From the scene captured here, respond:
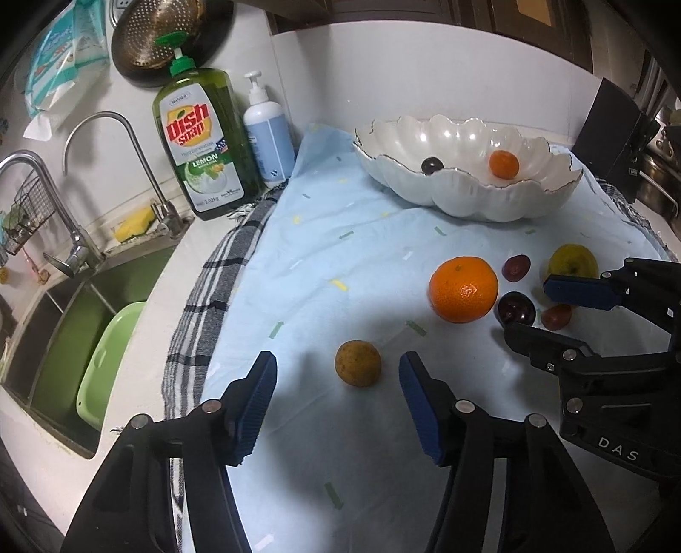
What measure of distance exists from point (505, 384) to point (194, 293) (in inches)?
10.30

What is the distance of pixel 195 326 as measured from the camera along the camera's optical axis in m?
0.195

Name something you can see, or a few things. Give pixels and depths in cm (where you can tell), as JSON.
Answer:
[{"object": "small brown fruit", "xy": [356, 369], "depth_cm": 13.2}, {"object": "dark block", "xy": [618, 132]}, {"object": "white pump bottle", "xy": [267, 132], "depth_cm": 30.0}, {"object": "green basin", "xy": [106, 362]}, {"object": "checked cloth", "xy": [212, 276], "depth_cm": 23.7}, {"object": "light blue cloth", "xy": [340, 238], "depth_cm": 23.9}]

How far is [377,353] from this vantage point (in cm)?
14.2

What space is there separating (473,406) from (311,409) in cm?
9.2

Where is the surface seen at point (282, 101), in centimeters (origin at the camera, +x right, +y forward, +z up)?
(-8.6, 32.5, 29.3)

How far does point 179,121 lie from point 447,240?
0.339 m

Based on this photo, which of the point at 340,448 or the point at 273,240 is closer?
the point at 340,448

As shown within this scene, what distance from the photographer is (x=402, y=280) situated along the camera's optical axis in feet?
0.632

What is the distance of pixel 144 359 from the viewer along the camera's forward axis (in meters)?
0.181

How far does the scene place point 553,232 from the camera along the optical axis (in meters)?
0.203

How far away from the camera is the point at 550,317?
0.450 feet

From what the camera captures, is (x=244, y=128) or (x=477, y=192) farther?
(x=244, y=128)

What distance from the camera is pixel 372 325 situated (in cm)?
17.1

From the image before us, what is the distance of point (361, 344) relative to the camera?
142mm

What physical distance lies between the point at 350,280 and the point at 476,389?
0.120 meters

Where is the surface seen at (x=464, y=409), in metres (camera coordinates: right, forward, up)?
(0.041, 0.071, -0.039)

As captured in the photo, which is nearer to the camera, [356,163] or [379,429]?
[379,429]
